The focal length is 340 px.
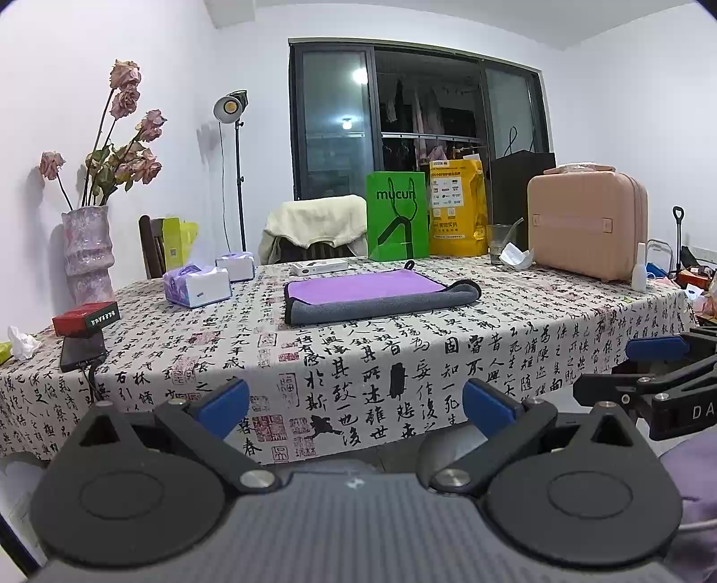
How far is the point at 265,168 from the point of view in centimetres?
212.5

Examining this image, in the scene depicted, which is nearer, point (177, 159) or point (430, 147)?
point (177, 159)

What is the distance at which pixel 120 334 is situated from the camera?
433 millimetres

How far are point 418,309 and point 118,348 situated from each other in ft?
1.43

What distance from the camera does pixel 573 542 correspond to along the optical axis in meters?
0.03

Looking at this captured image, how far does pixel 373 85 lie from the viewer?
221.4 cm

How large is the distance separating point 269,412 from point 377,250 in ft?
2.35

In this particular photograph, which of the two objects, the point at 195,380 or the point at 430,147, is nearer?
the point at 195,380

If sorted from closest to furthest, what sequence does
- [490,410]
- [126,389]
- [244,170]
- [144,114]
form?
[490,410], [126,389], [144,114], [244,170]

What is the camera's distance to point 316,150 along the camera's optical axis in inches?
91.44

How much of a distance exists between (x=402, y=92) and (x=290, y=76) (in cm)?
170.9

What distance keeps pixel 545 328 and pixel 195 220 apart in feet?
5.75

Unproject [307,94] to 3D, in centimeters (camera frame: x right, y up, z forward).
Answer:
(-37.0, 153.9, 217.8)

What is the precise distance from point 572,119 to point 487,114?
0.97 metres

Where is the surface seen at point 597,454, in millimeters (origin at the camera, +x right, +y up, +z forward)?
(55, -35, 55)

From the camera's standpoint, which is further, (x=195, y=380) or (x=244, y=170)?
(x=244, y=170)

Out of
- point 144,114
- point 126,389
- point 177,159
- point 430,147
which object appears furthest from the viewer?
point 430,147

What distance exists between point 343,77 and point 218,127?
3.440 ft

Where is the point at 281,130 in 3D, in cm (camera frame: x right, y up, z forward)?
(-52.8, 118.2, 210.9)

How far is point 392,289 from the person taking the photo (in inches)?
23.69

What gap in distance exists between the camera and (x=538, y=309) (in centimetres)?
44.3

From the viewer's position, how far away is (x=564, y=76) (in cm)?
230.4

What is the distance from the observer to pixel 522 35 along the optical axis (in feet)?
7.10
